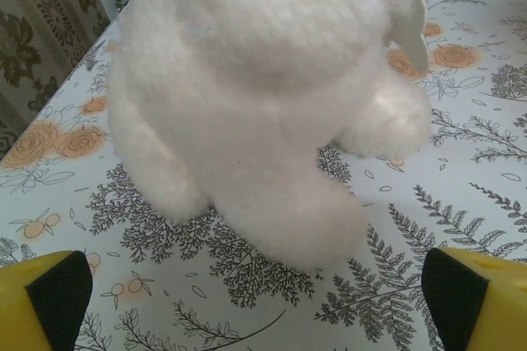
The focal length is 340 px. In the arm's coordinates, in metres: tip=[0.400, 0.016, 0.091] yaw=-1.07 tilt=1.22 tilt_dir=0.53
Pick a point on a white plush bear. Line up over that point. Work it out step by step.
White plush bear: pixel (263, 87)
Where the gripper would land: (272, 339)
Offset right in the picture: about 0.006 m (measured in the arm's xy plane; from this camera angle, the point appears left of the landing spot)
Offset up in the picture: about 0.045 m
Picture right, in the arm's axes = (cos(yaw), sin(yaw)) = (cos(-1.07), sin(-1.07)) = (0.480, -0.877)
Picture up, in the arm's axes = (-sin(yaw), cos(yaw)) = (0.877, 0.480)
Move = offset right * picture right + offset up * picture up = 0.006 * (0.480, -0.877) + 0.045 * (0.877, 0.480) = (0.042, 0.016) m
Goal = tip + move = (0.400, 0.016) + (0.042, 0.016) = (0.442, 0.032) m
Length of the move = sqrt(0.042^2 + 0.016^2) = 0.045 m
Lined up before moving (within 0.02 m)? 0.045 >= 0.02, so no
